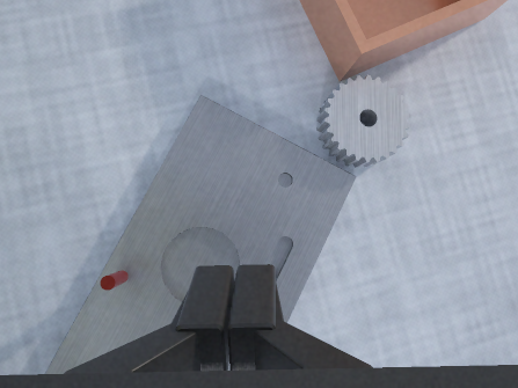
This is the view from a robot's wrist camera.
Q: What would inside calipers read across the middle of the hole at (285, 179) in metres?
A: 0.008
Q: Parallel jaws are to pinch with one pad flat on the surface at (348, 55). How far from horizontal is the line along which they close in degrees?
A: 0
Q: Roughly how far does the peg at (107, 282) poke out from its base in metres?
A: 0.029
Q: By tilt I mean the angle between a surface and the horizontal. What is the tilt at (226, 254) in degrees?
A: 0
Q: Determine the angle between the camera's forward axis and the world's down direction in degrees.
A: 7
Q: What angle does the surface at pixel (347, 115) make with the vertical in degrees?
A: 90
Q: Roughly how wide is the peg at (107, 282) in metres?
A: 0.006
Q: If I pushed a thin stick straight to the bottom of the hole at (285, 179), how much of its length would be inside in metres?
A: 0.004
